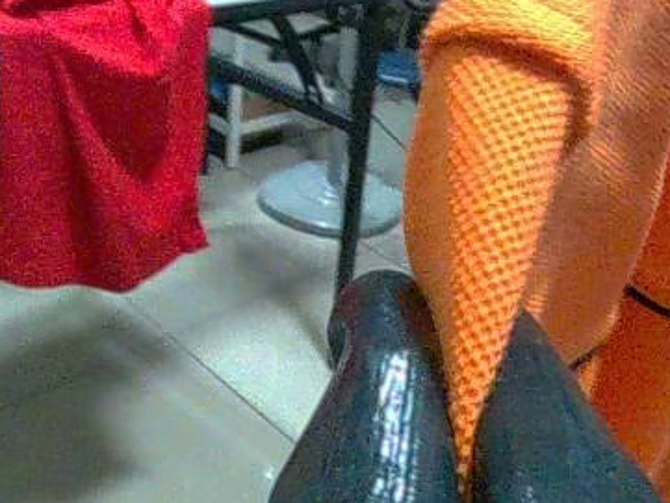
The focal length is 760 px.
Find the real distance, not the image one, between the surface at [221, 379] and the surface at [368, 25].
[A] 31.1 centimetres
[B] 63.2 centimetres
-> B
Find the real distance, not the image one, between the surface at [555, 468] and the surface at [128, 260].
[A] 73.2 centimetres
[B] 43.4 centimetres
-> A
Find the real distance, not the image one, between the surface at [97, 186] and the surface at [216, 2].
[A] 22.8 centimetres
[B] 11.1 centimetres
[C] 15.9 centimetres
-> A
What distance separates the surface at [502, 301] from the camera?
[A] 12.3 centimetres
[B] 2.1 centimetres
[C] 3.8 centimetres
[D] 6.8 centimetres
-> D
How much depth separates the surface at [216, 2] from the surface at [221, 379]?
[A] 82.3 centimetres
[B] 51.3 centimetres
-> B
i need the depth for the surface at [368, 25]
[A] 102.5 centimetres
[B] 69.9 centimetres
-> A
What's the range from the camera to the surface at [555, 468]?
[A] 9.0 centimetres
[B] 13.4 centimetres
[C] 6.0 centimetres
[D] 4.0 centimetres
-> C
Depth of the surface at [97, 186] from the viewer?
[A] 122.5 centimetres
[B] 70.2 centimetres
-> B
